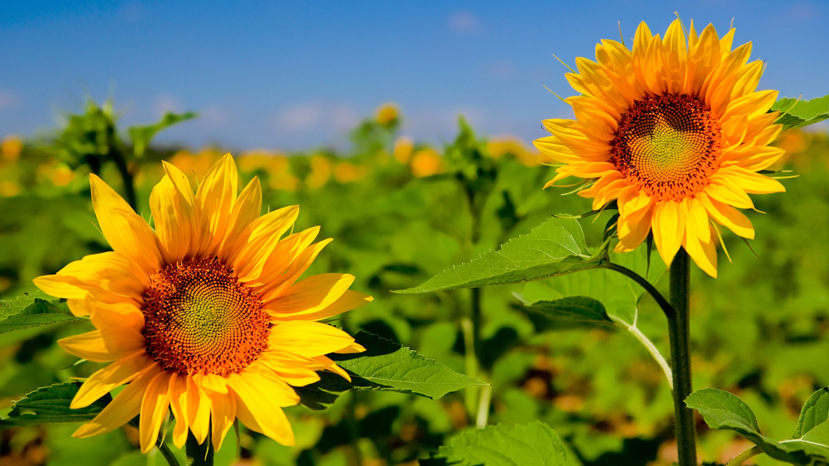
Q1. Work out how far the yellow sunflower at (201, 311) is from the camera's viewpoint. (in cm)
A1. The z-distance from the camera to the yellow sunflower at (201, 311) is 49.0 centimeters.

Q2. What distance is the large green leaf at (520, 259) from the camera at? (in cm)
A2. Relative to the camera, the large green leaf at (520, 259) sits at a depth of 47.0 centimeters.

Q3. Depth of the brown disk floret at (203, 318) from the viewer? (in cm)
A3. The brown disk floret at (203, 318) is at a depth of 49.1 centimeters.

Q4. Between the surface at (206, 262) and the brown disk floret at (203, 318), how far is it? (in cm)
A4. Going straight from the brown disk floret at (203, 318) to the surface at (206, 262) covers 3.3 centimeters.

